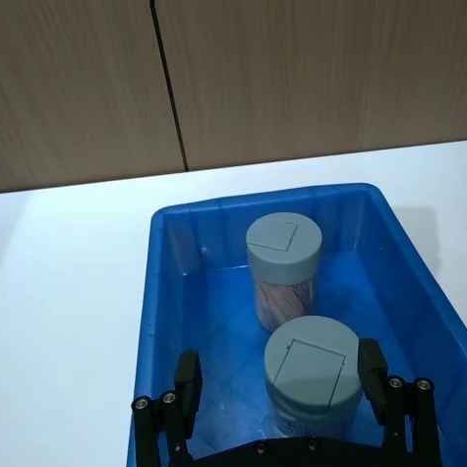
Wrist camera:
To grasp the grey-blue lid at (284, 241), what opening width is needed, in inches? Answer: Something like 1.7 inches.
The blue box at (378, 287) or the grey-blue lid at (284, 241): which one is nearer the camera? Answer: The grey-blue lid is nearer the lens.
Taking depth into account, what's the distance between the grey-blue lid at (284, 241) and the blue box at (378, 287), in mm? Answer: approx 108 millimeters
